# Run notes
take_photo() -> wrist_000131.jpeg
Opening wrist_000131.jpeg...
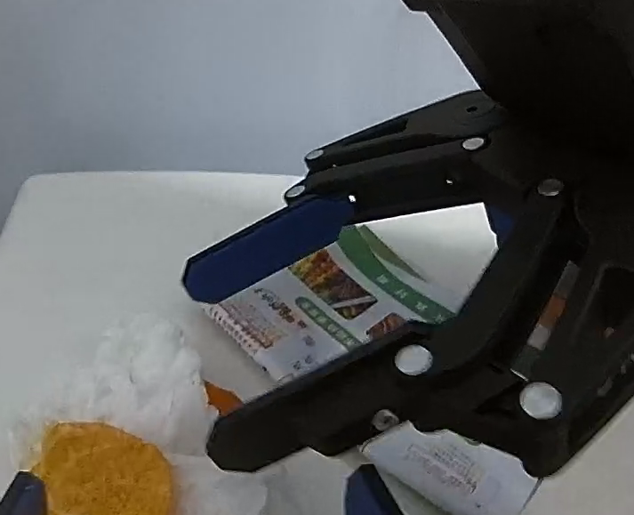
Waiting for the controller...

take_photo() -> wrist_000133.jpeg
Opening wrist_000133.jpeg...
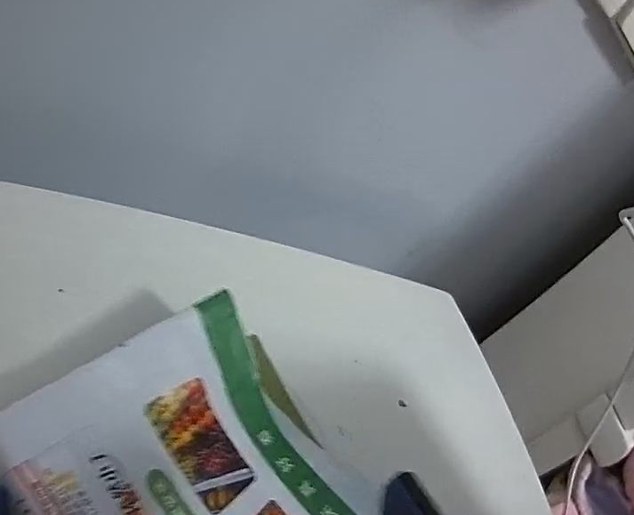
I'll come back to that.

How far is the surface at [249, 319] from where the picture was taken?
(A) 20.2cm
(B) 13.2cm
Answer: (A)
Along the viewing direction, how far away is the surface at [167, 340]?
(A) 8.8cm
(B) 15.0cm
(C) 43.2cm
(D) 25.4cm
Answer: (B)
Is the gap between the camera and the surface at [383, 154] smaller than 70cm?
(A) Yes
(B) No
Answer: (A)
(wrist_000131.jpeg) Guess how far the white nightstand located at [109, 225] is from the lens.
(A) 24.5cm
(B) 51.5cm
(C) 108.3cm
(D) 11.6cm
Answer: (A)
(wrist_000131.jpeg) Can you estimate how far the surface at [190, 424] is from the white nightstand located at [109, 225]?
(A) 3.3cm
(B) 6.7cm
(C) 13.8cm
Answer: (C)
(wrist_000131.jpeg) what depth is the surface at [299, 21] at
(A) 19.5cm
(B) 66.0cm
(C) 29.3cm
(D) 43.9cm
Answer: (C)
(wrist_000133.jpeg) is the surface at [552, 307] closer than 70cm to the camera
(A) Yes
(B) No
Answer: (A)
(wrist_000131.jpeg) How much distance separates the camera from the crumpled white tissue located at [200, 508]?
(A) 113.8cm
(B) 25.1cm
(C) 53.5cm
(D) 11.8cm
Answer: (D)
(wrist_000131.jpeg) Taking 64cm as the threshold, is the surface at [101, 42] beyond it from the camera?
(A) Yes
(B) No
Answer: (B)
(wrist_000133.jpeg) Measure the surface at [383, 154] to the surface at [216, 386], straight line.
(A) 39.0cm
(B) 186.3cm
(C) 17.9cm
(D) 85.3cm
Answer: (C)
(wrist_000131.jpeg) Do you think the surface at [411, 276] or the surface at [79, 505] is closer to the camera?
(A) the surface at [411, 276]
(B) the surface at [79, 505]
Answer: (B)
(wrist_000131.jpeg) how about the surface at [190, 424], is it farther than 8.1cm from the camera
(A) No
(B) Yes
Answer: (B)
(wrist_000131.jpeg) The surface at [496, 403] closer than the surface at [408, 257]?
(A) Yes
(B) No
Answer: (A)
